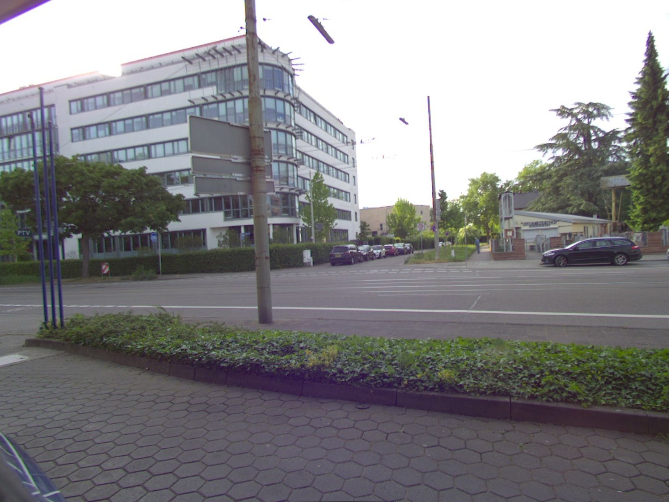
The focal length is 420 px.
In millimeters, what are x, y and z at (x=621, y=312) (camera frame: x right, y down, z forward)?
(6282, 1303, 8929)

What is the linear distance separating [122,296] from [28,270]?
28507 millimetres

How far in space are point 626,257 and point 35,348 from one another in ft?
82.1

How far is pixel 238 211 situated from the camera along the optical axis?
41763mm

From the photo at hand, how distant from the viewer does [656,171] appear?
123 ft

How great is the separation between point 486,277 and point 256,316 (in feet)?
36.0

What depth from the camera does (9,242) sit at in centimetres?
4348

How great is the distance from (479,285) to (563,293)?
10.9ft

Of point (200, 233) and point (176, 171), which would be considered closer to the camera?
point (176, 171)

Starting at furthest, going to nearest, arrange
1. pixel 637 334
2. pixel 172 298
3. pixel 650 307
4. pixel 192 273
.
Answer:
pixel 192 273 → pixel 172 298 → pixel 650 307 → pixel 637 334

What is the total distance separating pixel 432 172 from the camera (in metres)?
30.2

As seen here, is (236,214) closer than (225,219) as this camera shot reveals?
No

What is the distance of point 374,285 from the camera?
17.8 metres

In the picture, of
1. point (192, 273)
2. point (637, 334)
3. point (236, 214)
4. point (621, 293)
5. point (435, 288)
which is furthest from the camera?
point (236, 214)

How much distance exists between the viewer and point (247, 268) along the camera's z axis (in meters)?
32.4

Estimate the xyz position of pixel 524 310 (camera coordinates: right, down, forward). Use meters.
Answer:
(4.54, 1.37, 9.83)

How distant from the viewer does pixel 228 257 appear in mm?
32593

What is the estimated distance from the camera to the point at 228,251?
32895mm

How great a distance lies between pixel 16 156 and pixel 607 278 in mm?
62037

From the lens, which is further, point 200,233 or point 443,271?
point 200,233

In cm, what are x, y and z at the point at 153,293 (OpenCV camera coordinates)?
(-858, 198, 2008)

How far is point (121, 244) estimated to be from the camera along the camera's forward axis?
5634cm

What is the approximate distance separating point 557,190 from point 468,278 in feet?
217
